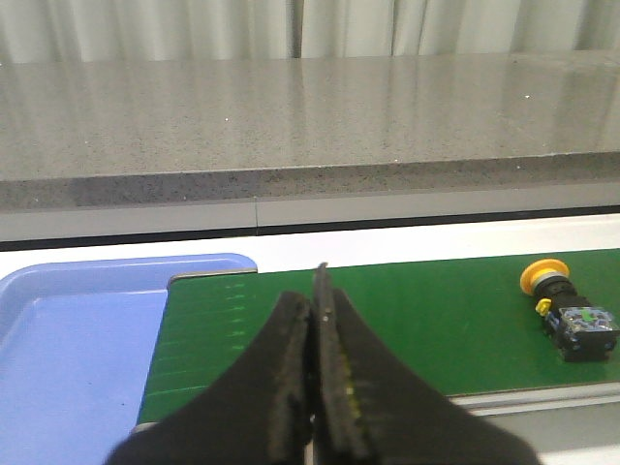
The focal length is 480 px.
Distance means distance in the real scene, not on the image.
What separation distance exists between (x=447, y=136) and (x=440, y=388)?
0.40m

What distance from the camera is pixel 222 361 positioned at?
13.38 inches

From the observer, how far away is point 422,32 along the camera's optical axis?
3.405 ft

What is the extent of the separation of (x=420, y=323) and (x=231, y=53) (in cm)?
81.0

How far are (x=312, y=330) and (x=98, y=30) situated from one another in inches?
41.02

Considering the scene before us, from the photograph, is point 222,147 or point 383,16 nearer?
point 222,147

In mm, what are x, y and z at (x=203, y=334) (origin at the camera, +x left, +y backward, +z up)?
(80, -361, -92)

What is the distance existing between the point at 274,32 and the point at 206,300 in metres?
0.76

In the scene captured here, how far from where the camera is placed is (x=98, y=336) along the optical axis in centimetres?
45.2

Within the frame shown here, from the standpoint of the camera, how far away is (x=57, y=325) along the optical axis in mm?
464

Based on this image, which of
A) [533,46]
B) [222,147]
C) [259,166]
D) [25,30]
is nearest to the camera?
[259,166]

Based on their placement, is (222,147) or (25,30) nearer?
(222,147)

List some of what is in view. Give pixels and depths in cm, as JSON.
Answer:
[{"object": "button", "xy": [567, 310], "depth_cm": 34.8}, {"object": "green conveyor belt", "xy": [387, 321], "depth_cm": 37.2}]

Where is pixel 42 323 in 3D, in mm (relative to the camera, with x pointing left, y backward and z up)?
(259, -466, -106)

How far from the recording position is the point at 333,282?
16.22 inches

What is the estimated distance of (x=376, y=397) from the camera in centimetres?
6.7

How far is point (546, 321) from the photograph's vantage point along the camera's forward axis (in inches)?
14.30

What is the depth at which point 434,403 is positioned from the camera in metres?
0.07
